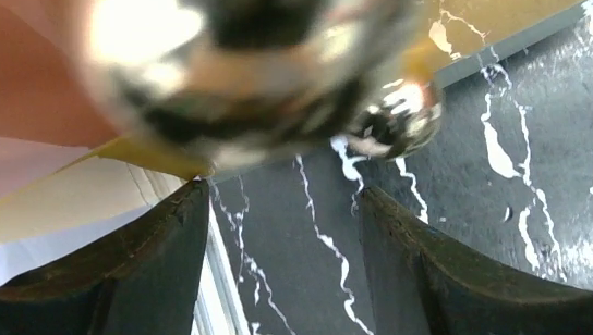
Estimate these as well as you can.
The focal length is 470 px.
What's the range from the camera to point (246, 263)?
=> 25.8 cm
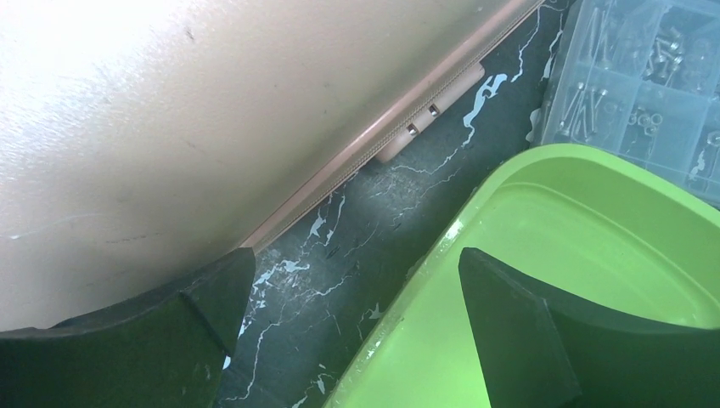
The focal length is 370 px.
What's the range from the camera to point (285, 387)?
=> 30.3 cm
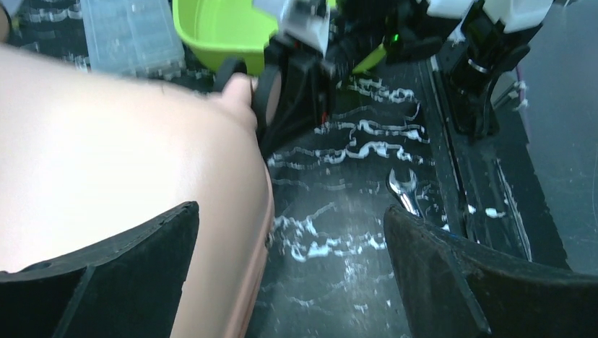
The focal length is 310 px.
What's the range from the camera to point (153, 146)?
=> 19.8 cm
